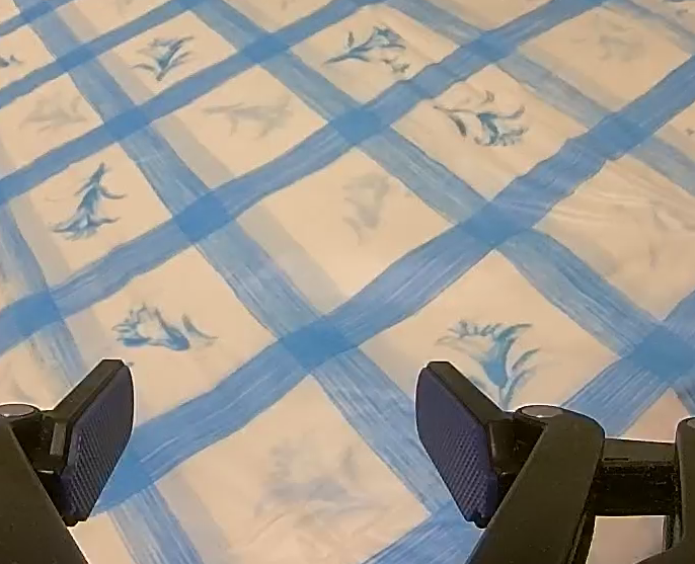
Input: In this picture, how far from the camera is pixel (303, 82)?
(A) 49 centimeters
(B) 6 centimeters
(C) 25 centimeters
(D) 13 centimeters
Output: A
Input: How long would a straight line from pixel (156, 466) to pixel (306, 96) be?
(A) 26 centimeters
(B) 50 centimeters
Output: A
Input: Depth-wise, which is further back, pixel (245, 297) or pixel (121, 7)?
(A) pixel (245, 297)
(B) pixel (121, 7)
Output: B
Input: How far is pixel (245, 297) located from pixel (303, 82)?
(A) 37 centimeters
(B) 18 centimeters
Output: B
Input: Depth reading at pixel (168, 421)?
(A) 35 centimeters
(B) 23 centimeters
Output: A
Input: Ranking pixel (274, 434) and pixel (306, 96) by distance from the camera, which comes out farther?
(A) pixel (274, 434)
(B) pixel (306, 96)
Output: B
Input: Estimate the true distance between pixel (274, 434) and pixel (168, 421).
(A) 3 centimeters
(B) 5 centimeters
Output: B
